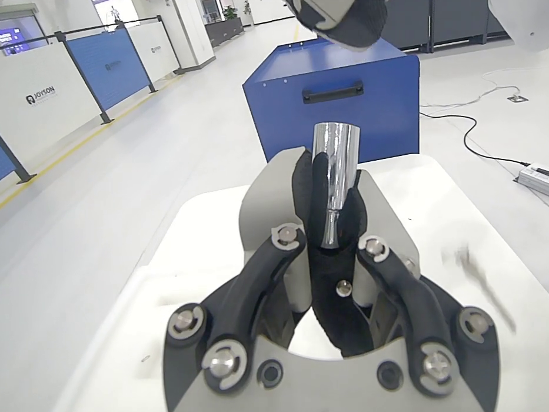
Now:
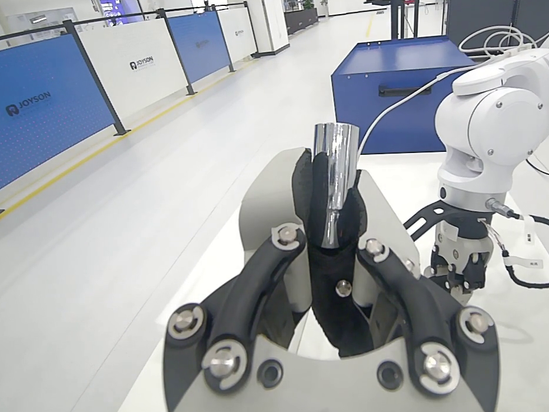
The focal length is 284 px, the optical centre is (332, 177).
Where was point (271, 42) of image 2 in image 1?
[194, 55]
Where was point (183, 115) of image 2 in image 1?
[100, 147]
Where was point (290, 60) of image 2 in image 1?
[218, 73]
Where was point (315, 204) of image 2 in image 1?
moved
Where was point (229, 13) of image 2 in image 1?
[141, 29]
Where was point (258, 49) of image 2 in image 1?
[180, 64]
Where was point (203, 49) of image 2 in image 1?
[114, 71]
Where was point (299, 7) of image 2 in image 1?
[221, 18]
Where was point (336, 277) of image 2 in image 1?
moved
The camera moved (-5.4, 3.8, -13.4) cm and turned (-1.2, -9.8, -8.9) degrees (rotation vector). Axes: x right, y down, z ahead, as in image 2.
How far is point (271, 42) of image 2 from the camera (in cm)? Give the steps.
Same point in image 1: (194, 55)
Lens distortion: small
Corrected for the turn = (194, 55) rotated by (1.2, 9.8, 8.9) degrees = (268, 40)
Disparity in x = 268 - 271 = -3 px, too small to triangulate
Depth ~ 609.3 cm
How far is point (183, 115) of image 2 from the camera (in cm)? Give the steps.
Same point in image 1: (100, 147)
Lens distortion: too large to triangulate
Depth ~ 343.5 cm
